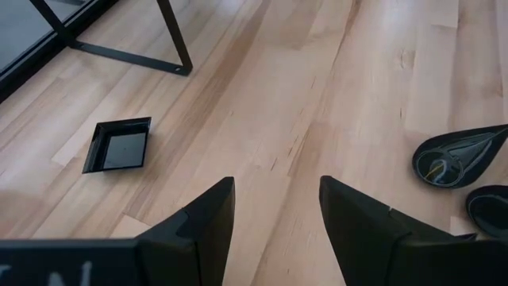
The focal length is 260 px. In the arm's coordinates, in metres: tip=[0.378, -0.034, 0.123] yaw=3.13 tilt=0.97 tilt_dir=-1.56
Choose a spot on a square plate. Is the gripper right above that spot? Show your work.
Square plate: at (119, 147)
Where the gripper would land: (275, 257)
Offset right in the picture ≈ -0.163 m
Offset up in the picture ≈ 0.112 m
Picture right, in the arm's axes = (cos(yaw), sin(yaw)) = (cos(3.13), sin(3.13)) = (-1.000, 0.012)
Picture up, in the arm's axes = (-sin(yaw), cos(yaw)) = (-0.012, -1.000)
Move = offset right · picture right + offset up · picture up = -0.163 · (-1.000, 0.012) + 0.112 · (-0.012, -1.000) = (0.162, -0.114) m
New position = tip + move = (0.378, -0.034) + (0.162, -0.114) = (0.540, -0.148) m
Distance to move = √(0.162² + (-0.114)²) = 0.198 m
Lined up (within 0.02 m)? 0.198 ≥ 0.02, so no
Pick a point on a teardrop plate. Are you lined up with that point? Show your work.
Teardrop plate: at (459, 155)
Where the gripper would land: (275, 257)
Offset right in the picture ≈ 0.171 m
Offset up in the picture ≈ 0.079 m
Picture right, in the arm's axes = (cos(yaw), sin(yaw)) = (cos(3.13), sin(3.13)) = (-1.000, 0.012)
Picture up, in the arm's axes = (-sin(yaw), cos(yaw)) = (-0.012, -1.000)
Move = offset right · picture right + offset up · picture up = 0.171 · (-1.000, 0.012) + 0.079 · (-0.012, -1.000) = (-0.172, -0.077) m
New position = tip + move = (0.378, -0.034) + (-0.172, -0.077) = (0.206, -0.111) m
Distance to move = √((-0.172)² + (-0.077)²) = 0.188 m
Lined up (within 0.02 m)? 0.188 ≥ 0.02, so no
